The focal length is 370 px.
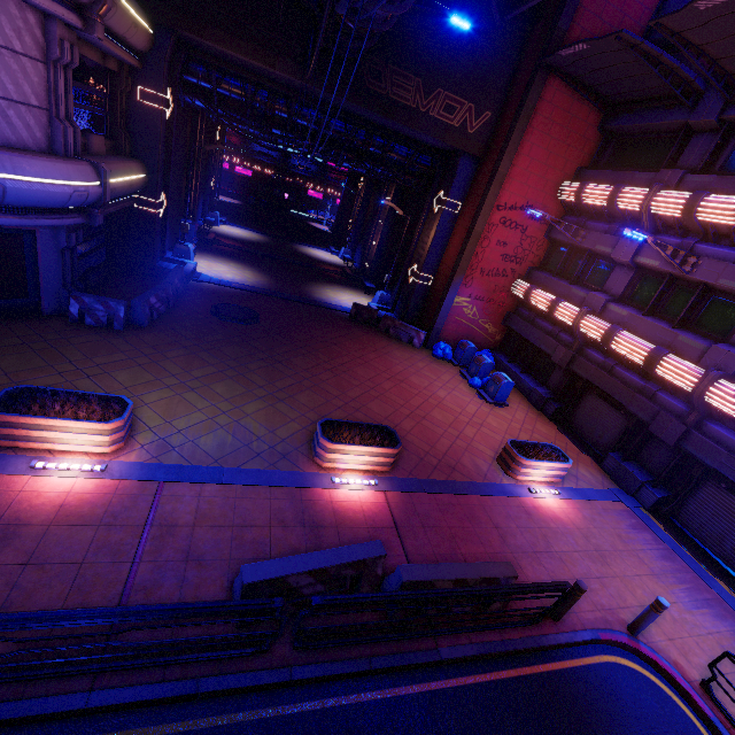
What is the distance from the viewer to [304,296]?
21156 millimetres

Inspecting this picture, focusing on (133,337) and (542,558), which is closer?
(542,558)

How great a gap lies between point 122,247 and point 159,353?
25.0 feet

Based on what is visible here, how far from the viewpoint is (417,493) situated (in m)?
9.52

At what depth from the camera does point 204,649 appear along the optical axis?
5.29m

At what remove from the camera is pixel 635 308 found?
14.0 metres

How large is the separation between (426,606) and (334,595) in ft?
5.61

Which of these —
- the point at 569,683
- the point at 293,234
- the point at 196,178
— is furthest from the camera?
the point at 293,234

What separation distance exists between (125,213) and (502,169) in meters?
16.0

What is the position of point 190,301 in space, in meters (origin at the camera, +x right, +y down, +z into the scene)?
(-7.61, -2.83, 15.76)

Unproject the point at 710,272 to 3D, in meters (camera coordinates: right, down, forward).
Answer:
(10.69, -2.95, 11.46)

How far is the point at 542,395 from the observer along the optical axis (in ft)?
54.6

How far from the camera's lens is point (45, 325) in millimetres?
11039

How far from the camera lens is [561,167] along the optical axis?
16625mm

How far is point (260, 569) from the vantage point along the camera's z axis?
18.5ft

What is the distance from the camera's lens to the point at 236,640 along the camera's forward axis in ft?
18.0

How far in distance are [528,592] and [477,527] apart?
8.84ft

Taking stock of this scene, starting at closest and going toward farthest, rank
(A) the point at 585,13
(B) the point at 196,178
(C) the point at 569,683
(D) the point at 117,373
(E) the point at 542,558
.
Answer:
1. (C) the point at 569,683
2. (E) the point at 542,558
3. (D) the point at 117,373
4. (A) the point at 585,13
5. (B) the point at 196,178

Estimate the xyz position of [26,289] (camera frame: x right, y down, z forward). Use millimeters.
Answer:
(-10127, -2305, 10930)

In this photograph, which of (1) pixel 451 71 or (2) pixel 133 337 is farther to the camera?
(1) pixel 451 71

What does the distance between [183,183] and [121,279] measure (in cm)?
976

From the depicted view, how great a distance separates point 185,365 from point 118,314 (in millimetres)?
2981

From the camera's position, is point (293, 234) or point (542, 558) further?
point (293, 234)
